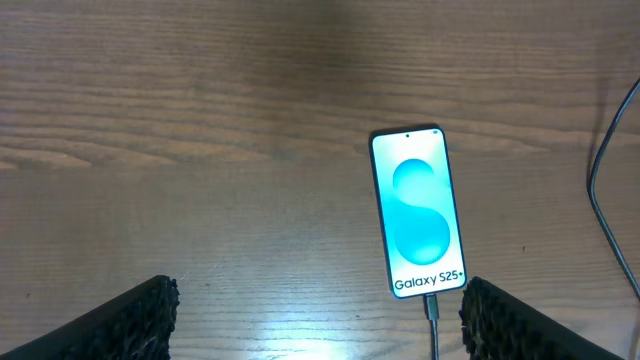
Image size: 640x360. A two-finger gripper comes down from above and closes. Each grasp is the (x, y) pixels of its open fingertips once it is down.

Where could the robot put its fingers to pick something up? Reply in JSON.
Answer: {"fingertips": [[374, 231], [461, 217]]}

